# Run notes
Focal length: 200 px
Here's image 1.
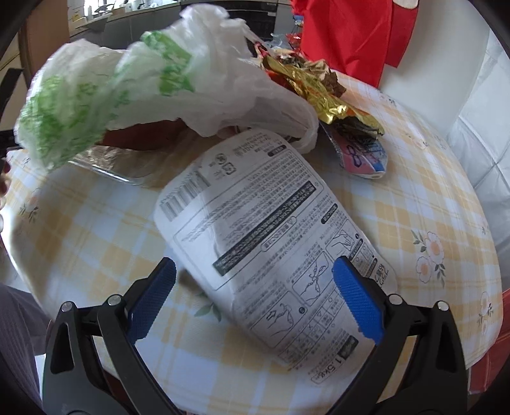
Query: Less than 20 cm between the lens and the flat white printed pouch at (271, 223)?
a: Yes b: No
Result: a
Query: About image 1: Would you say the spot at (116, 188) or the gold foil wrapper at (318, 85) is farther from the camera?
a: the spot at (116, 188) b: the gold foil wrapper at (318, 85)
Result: b
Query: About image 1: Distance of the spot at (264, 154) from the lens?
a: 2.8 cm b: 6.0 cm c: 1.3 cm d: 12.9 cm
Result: d
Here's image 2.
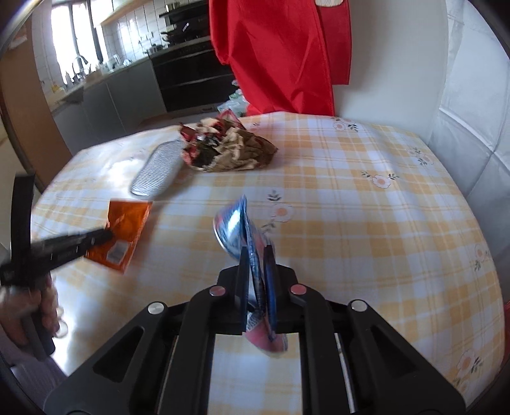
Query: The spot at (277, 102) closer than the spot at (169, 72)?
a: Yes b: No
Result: a
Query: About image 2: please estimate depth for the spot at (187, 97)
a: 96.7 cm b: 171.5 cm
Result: b
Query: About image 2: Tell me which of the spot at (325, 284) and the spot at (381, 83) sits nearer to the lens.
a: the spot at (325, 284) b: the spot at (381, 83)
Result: a
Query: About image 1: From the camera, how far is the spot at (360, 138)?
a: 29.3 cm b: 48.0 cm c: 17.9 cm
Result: c
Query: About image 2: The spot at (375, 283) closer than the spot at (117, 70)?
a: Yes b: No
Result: a
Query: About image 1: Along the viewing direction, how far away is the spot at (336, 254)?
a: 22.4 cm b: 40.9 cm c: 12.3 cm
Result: c
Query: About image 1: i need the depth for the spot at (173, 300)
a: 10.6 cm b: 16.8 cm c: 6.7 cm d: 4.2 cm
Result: a
